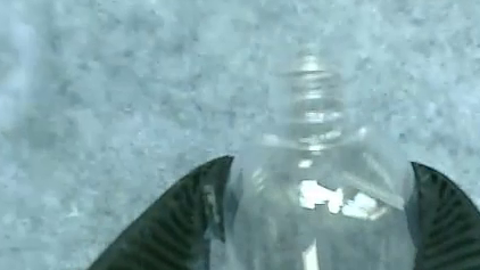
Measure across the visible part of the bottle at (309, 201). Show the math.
Actual size: about 4.2 cm
Endpoints: (225, 201), (415, 201)
Apparent size = 415 - 225 = 190 px
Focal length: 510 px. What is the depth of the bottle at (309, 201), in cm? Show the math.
Distance from the camera = focal length * actual size / apparent size = 510 * 4.2 / 190 = 11.3 cm
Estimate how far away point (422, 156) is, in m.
0.13
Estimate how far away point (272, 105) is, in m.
0.12
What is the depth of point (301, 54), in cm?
11.9
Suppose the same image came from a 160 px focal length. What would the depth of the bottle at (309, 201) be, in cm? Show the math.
Distance from the camera = focal length * actual size / apparent size = 160 * 4.2 / 190 = 3.5 cm
